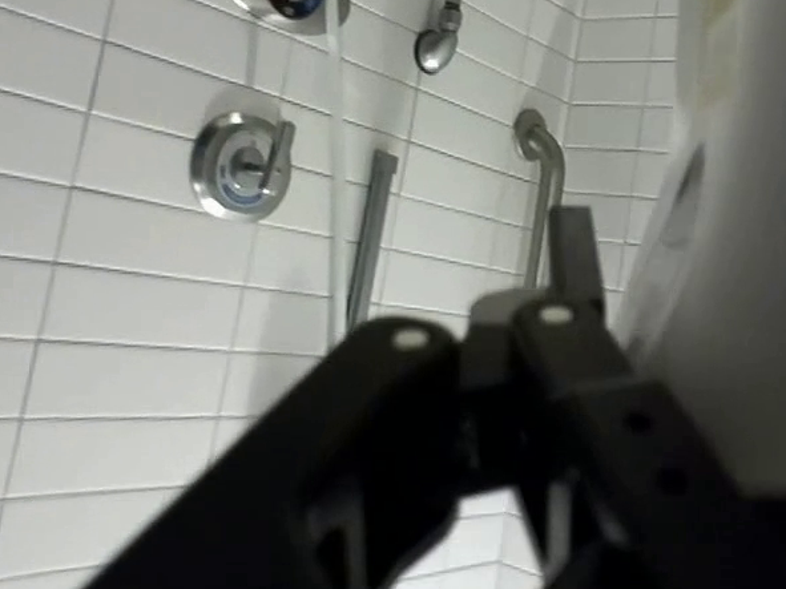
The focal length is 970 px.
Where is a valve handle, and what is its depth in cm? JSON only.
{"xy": [241, 165], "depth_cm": 109.4}
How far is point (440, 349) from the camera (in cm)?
11.8
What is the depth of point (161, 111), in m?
1.030
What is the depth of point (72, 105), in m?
0.951
